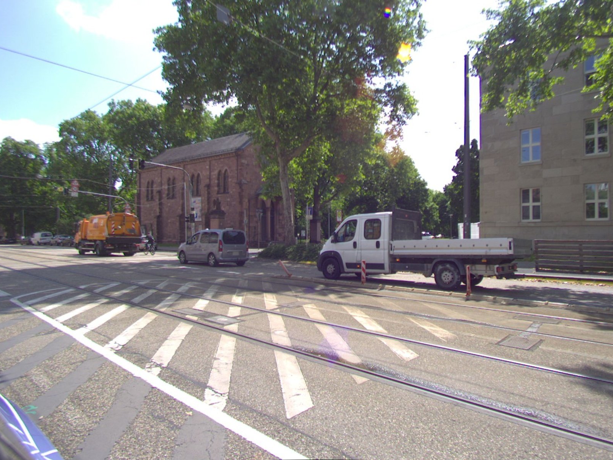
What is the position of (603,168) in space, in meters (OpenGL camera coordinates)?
(15.99, 3.20, -19.92)

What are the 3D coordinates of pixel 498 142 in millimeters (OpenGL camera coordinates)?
(12132, 5347, -23700)

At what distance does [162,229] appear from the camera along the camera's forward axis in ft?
155

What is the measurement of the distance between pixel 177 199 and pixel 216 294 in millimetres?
37729

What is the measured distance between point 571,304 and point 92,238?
98.3 feet

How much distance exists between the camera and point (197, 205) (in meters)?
43.2

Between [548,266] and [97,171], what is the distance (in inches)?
2441

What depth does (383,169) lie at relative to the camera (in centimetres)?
5392

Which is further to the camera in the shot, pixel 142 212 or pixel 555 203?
pixel 142 212

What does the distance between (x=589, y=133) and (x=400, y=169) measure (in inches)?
1218

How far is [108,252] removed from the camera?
2675 cm

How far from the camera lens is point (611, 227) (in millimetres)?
19629

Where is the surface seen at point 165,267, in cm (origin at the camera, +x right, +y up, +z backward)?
(-727, -190, -2001)

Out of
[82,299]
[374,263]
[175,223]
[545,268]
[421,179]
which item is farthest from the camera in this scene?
[421,179]

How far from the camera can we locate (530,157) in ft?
83.7

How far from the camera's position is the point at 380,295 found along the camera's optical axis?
32.0ft

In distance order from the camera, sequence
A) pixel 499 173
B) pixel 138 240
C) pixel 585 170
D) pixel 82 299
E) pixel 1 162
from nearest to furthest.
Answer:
pixel 82 299 → pixel 585 170 → pixel 499 173 → pixel 138 240 → pixel 1 162

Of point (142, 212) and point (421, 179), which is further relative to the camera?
point (421, 179)

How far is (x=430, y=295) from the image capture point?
9346mm

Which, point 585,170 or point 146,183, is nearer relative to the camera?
point 585,170

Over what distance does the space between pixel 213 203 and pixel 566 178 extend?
28.8 meters

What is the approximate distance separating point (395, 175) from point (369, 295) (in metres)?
45.9

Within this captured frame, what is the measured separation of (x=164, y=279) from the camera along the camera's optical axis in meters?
14.7
